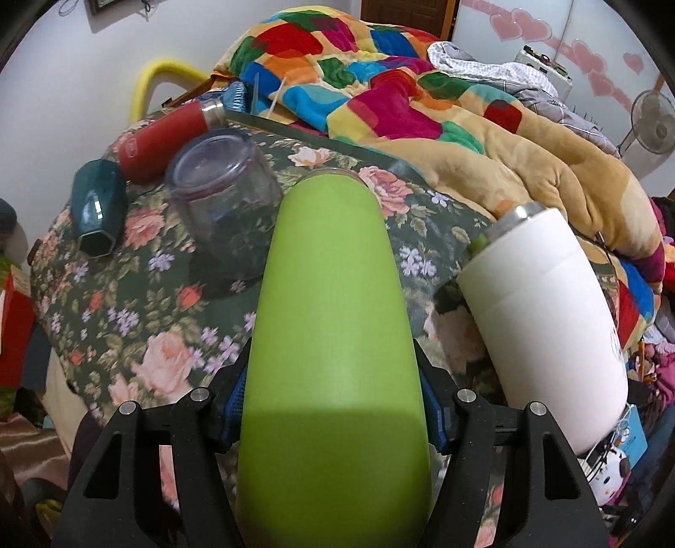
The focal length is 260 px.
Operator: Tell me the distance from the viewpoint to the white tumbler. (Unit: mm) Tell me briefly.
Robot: It's roughly 88mm from the lens.
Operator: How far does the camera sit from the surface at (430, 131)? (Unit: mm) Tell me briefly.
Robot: It's about 379mm away.
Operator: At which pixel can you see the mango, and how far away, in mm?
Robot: I can't tell, because I don't see any mango.
